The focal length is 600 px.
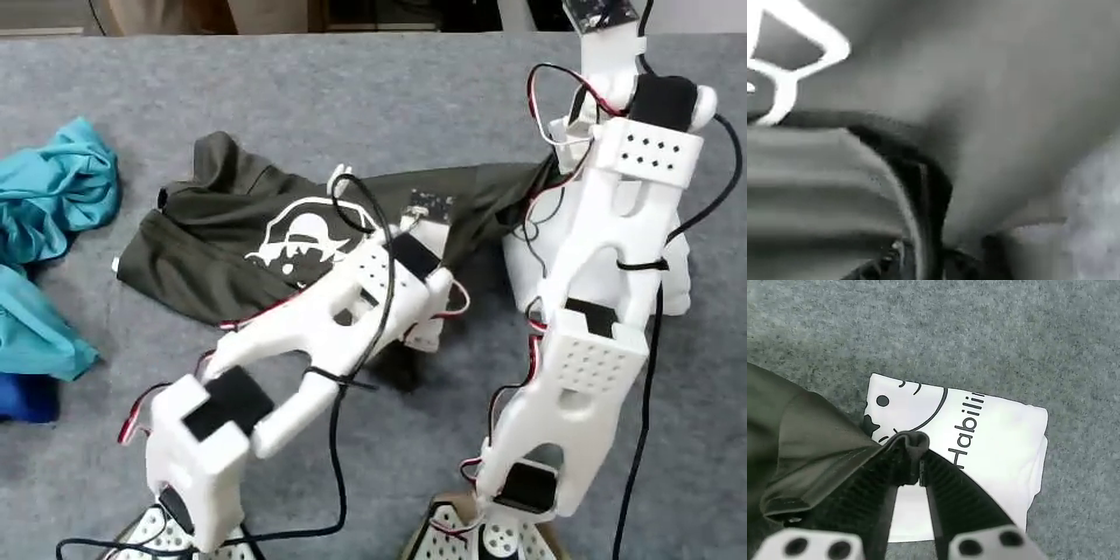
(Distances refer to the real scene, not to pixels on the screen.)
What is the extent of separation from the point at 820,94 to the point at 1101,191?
0.076 meters

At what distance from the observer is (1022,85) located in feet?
0.442

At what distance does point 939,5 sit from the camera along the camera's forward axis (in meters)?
0.127

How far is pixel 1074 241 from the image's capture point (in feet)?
0.524

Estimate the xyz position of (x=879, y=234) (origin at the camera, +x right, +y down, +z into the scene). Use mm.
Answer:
(-14, 24, 151)

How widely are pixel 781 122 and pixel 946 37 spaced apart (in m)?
0.044

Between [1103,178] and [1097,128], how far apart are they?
0.017 metres

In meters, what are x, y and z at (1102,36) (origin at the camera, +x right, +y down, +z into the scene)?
(0.037, -0.022, 0.130)

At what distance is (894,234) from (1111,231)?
5.9 centimetres

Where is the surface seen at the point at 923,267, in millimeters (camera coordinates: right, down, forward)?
(-2, 28, 129)

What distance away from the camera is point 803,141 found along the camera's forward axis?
14.2 centimetres

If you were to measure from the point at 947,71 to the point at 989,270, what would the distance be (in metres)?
0.045

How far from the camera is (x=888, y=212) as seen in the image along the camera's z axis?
0.489ft

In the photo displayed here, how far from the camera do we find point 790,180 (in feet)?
0.489

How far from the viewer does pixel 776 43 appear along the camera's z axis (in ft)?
0.424

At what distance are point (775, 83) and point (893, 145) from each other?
0.030 metres

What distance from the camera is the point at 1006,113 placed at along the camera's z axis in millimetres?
137

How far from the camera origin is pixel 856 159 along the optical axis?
0.144 m
